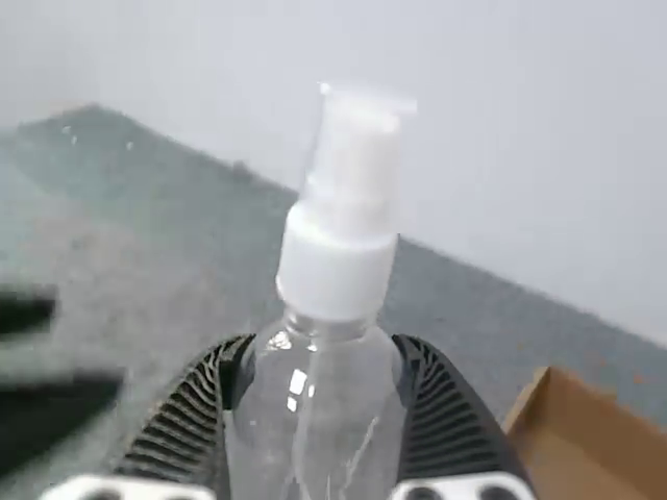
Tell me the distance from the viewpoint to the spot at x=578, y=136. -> 40.6 cm.
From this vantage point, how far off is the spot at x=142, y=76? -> 60.0 cm.
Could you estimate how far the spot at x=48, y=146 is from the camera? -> 55.1 cm.
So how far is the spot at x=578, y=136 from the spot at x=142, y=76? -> 51.3 cm.
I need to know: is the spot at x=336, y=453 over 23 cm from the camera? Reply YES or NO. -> NO.
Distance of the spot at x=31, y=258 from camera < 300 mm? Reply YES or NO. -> NO.
